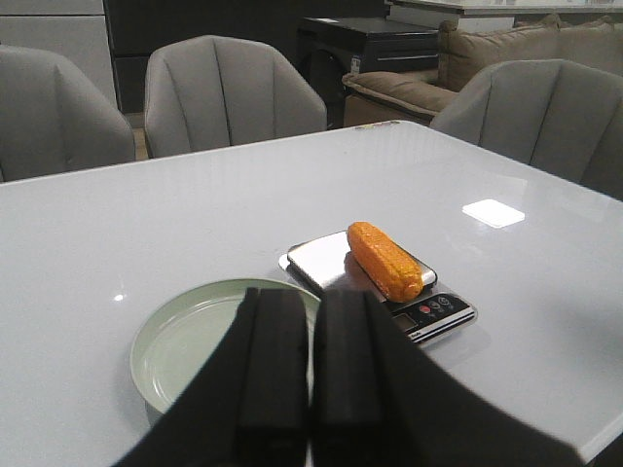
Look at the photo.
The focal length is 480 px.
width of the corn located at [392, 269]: 4 cm.
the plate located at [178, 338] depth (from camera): 48 cm.
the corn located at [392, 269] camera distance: 49 cm.
